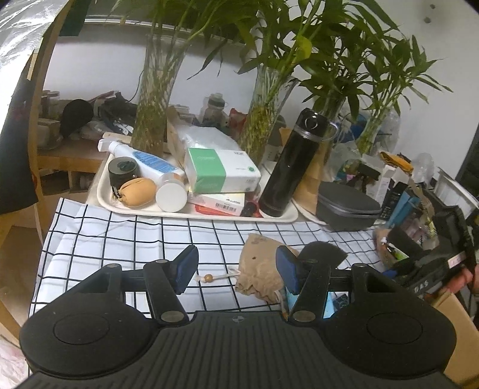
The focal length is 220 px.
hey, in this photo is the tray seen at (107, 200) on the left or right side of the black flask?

left

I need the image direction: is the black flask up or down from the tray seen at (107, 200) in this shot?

up

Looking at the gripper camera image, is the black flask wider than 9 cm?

no

